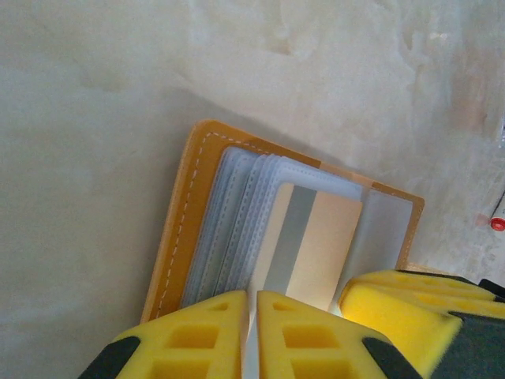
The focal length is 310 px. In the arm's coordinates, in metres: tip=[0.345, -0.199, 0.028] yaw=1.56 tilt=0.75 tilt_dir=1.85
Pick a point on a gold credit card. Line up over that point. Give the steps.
Gold credit card: at (326, 239)
Where the gripper would land: (220, 285)
Gap right in the image: about 0.034 m
Gap up in the image: about 0.012 m
Image right, in the arm's axes = (cos(yaw), sin(yaw)) = (cos(1.56), sin(1.56)) = (0.011, 1.000)
Image up, in the arm's axes = (-sin(yaw), cos(yaw)) = (-1.000, 0.011)
Move = gap right * image right + gap up * image up = 0.034 * (0.011, 1.000) + 0.012 * (-1.000, 0.011) = (-0.012, 0.034) m
New position = tip + move = (0.345, -0.199) + (-0.012, 0.034) = (0.333, -0.165) m
Distance to move = sqrt((-0.012)^2 + 0.034^2) = 0.036 m
Lined up already (within 0.02 m)? 0.036 >= 0.02, so no
